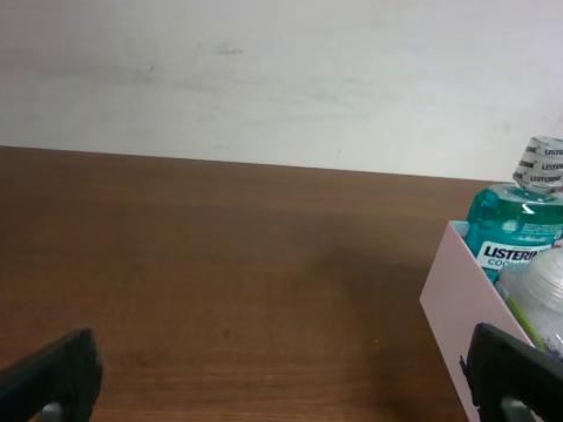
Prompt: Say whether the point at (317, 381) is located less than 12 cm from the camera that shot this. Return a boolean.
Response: false

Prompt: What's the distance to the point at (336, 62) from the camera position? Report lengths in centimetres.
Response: It's about 55 cm away.

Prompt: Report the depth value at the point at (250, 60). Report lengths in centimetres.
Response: Its depth is about 55 cm.

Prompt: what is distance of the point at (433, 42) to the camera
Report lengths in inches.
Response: It's roughly 21 in from the lens.

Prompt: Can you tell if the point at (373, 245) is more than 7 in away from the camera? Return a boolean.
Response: true

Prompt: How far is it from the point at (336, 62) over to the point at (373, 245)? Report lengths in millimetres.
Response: ~280 mm

